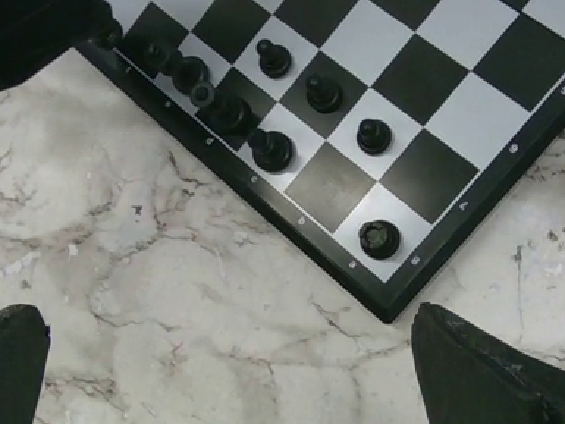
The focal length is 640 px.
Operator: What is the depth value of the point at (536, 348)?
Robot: The point at (536, 348) appears at a camera distance of 28.1 centimeters.
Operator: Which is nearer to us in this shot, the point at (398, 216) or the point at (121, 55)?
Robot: Comparing the point at (398, 216) with the point at (121, 55), the nearer to the camera is the point at (398, 216).
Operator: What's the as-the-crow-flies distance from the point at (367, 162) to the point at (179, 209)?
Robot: The point at (179, 209) lies at a distance from the point at (367, 162) of about 10.5 centimeters.
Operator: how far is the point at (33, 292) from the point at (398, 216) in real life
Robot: The direct distance between the point at (398, 216) and the point at (33, 292) works out to 21.3 centimeters.
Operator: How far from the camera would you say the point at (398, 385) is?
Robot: The distance from the camera to the point at (398, 385) comes out to 29.6 centimeters.
